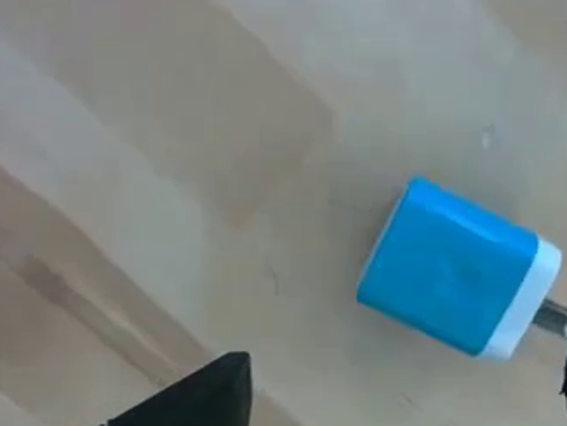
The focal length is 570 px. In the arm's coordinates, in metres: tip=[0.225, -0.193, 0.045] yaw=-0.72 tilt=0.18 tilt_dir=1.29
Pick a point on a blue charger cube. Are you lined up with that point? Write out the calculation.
Blue charger cube: pixel (461, 272)
Going straight down, the gripper lands at: (422, 340)
Error right in the image ≈ 0.009 m
Error up in the image ≈ 0.019 m
Image right, in the arm's axes = (cos(yaw), sin(yaw)) = (cos(-0.72), sin(-0.72)) = (0.752, -0.659)
Image up, in the arm's axes = (-sin(yaw), cos(yaw)) = (0.659, 0.752)
Move = error right × image right + error up × image up = 0.009 × (0.752, -0.659) + 0.019 × (0.659, 0.752) = (0.019, 0.008) m
New position = tip + move = (0.225, -0.193) + (0.019, 0.008) = (0.244, -0.185) m
Distance to move = √(0.019² + 0.008²) = 0.021 m
Lined up (within 0.02 m)? 0.021 ≥ 0.02, so no
